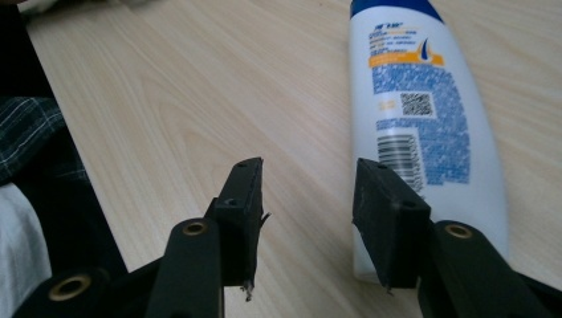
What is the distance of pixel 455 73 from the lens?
137mm

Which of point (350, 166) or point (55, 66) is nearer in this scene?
point (350, 166)

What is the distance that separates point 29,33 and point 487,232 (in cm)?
47.1

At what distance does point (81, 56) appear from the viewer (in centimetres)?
28.3

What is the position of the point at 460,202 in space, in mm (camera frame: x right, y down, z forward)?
(66, 16, 105)

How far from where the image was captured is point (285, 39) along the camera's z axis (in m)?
0.224

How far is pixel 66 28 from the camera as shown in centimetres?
32.4

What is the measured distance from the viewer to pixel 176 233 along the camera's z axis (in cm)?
6.6

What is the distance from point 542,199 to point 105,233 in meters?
0.298

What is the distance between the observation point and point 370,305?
0.121 meters

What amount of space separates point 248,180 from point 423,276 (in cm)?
5.1

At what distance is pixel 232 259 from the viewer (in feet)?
0.241

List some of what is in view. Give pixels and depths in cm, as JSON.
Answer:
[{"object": "plaid sleeve", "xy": [27, 133], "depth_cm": 26.6}, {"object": "bottle", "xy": [424, 113], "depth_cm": 12.3}]

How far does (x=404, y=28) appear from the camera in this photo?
0.497 ft

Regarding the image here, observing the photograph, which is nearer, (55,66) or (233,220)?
(233,220)

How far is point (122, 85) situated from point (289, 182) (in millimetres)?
177

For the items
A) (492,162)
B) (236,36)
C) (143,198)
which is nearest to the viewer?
(492,162)

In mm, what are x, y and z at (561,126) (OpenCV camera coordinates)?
(139, -16, 142)
